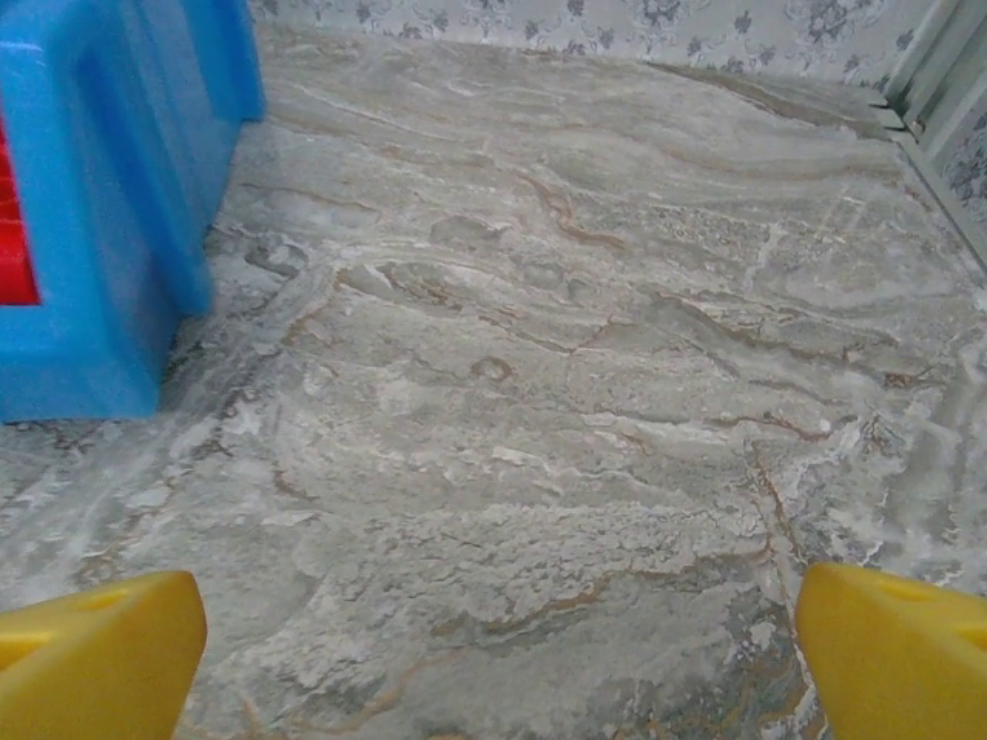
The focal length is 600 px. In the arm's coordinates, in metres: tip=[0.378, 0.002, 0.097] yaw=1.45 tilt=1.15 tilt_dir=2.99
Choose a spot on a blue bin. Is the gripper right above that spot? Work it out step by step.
Blue bin: at (128, 96)
Going straight down, the gripper lands at: (476, 710)
Gap right in the picture ~ -0.101 m
Gap up in the picture ~ 0.129 m
Picture right, in the arm's axes = (cos(yaw), sin(yaw)) = (cos(1.45), sin(1.45)) = (0.121, 0.993)
Picture up, in the arm's axes = (-sin(yaw), cos(yaw)) = (-0.993, 0.121)
Move = gap right * picture right + gap up * picture up = -0.101 * (0.121, 0.993) + 0.129 * (-0.993, 0.121) = (-0.140, -0.085) m
Goal = tip + move = (0.378, 0.002) + (-0.140, -0.085) = (0.238, -0.083) m
Length of the move = sqrt((-0.140)**2 + (-0.085)**2) = 0.164 m
Lined up (within 0.02 m)? 0.164 >= 0.02, so no
